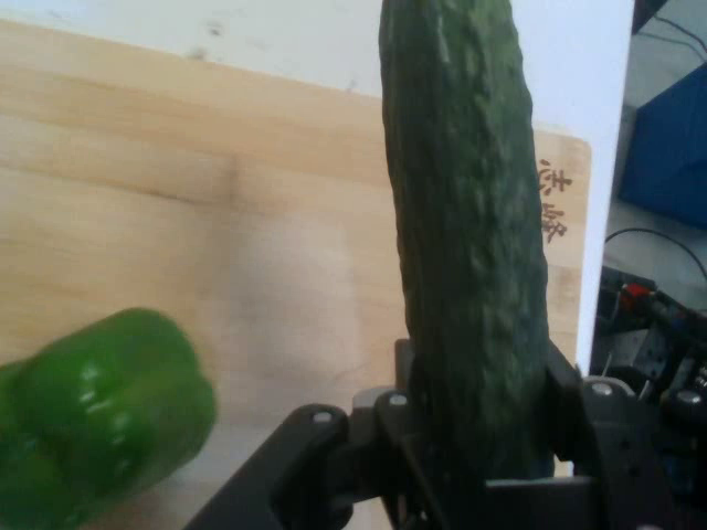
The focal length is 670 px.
whether the point at (234, 224) is farther from the viewer than the point at (470, 147)
Reply YES or NO.
Answer: YES
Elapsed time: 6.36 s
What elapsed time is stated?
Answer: The stated elapsed time is 6.36 s.
hey which is further back, the point at (556, 89) or the point at (559, 428)
Answer: the point at (556, 89)
What's the difference between how far the point at (46, 73) is and how far the pepper at (95, 425) is from the camera?
Answer: 4in
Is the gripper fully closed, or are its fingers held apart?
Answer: Held apart, around an object
Check whether the distance from the camera to the point at (303, 149) is below 9in. Reply YES or NO.
Answer: NO
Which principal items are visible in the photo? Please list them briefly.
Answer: Cucumber, green bell pepper, wooden board, gripper
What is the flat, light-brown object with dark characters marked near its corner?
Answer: It is a wooden cutting board.
